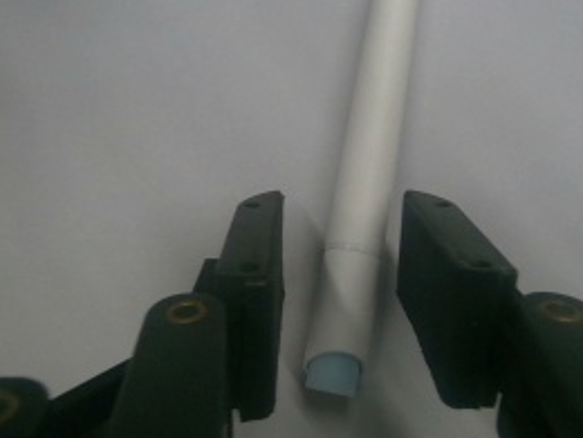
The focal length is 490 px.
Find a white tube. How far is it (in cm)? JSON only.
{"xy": [339, 331], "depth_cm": 9.9}
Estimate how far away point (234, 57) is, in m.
0.134
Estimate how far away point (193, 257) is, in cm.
11.5
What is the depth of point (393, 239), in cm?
11.2
